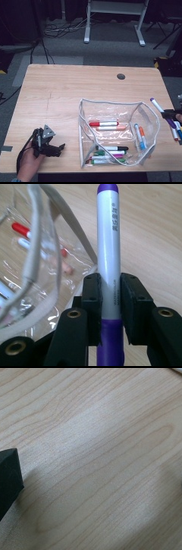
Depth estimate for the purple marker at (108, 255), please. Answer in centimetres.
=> About 10.8cm.
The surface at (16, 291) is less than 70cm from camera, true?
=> Yes.
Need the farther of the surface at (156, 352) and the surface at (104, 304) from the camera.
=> The surface at (104, 304).
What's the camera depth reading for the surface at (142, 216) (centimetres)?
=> About 32.7cm.
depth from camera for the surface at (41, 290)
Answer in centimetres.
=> About 29.7cm.
